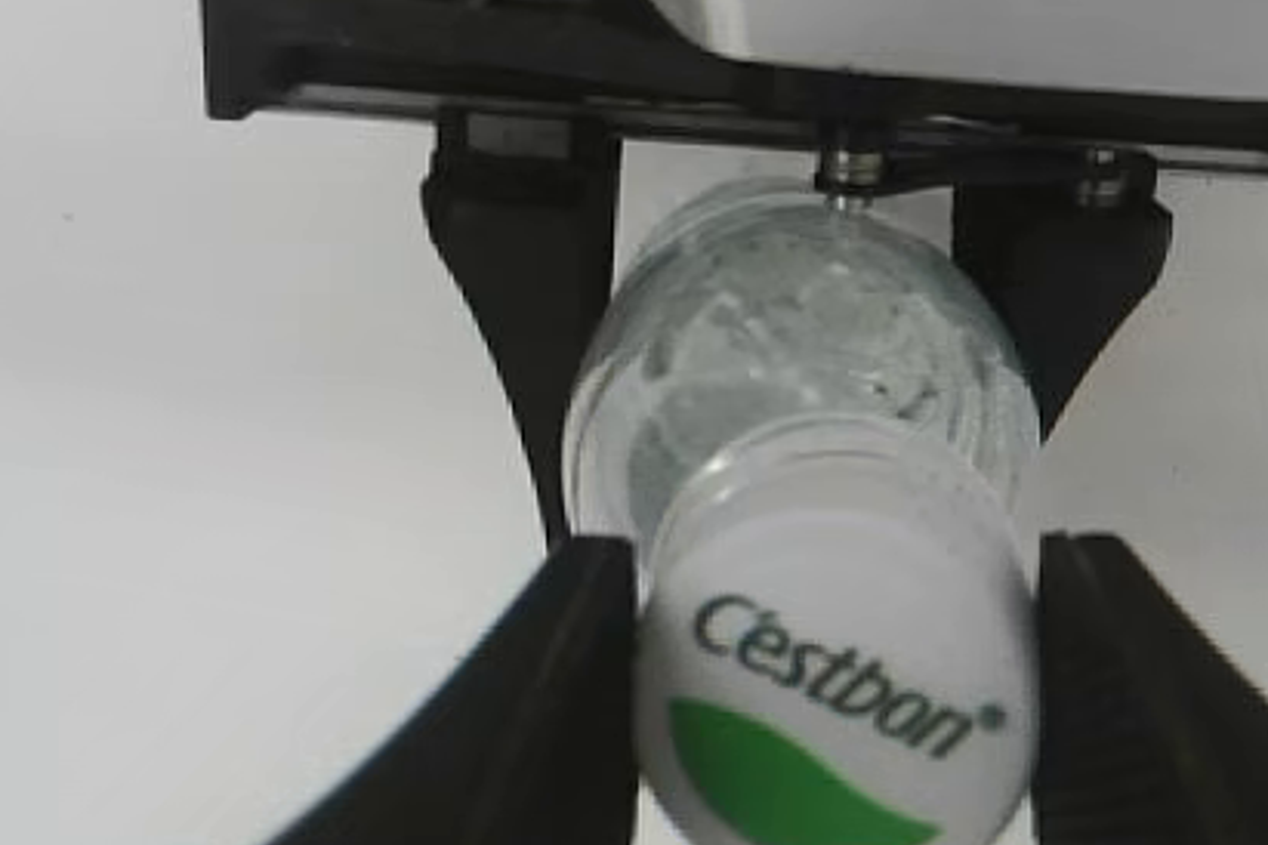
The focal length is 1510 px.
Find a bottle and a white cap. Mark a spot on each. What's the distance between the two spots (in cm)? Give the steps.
Bottle: at (831, 615), depth ≈ 10.5 cm
White cap: at (837, 686), depth ≈ 10.5 cm
Difference in the image plane ≈ 0.5 cm
Depth difference = 10.5 - 10.5 = 0.0 cm
Straight-line distance = √(difference in the image plane² + depth difference²) = √(0.5² + 0.0²) = 0.5 cm
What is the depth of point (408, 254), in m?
0.28
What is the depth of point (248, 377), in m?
0.28
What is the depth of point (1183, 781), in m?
0.08
